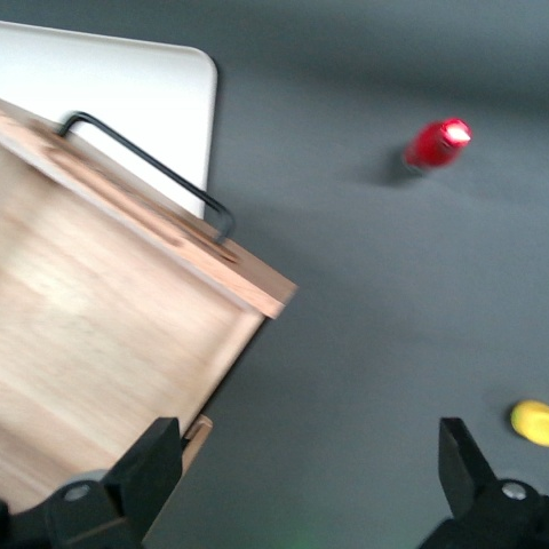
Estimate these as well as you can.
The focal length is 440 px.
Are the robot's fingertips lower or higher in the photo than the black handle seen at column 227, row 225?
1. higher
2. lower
2. lower

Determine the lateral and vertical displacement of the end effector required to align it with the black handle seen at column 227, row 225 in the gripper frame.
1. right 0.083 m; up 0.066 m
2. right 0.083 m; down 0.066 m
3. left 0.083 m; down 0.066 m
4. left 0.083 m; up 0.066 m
4. left 0.083 m; up 0.066 m

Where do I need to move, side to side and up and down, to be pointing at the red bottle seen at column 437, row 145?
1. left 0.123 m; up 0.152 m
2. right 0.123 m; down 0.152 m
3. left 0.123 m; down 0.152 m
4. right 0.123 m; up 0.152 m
4. right 0.123 m; up 0.152 m

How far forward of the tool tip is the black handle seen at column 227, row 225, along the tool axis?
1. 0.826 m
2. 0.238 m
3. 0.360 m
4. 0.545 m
2. 0.238 m

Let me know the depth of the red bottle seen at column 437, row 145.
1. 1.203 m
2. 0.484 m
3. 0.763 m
2. 0.484 m

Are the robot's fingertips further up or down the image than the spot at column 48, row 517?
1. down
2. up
2. up

